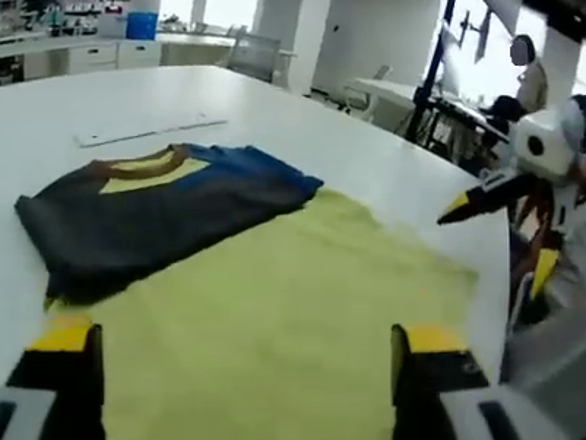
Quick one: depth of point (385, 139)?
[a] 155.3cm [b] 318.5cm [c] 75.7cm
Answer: c
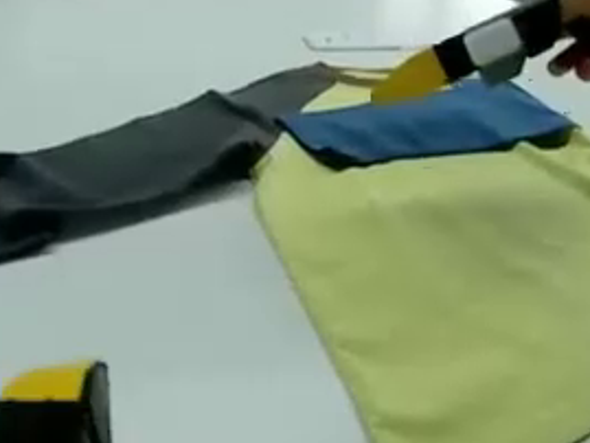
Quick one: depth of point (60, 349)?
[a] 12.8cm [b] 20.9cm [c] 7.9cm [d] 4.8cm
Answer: b
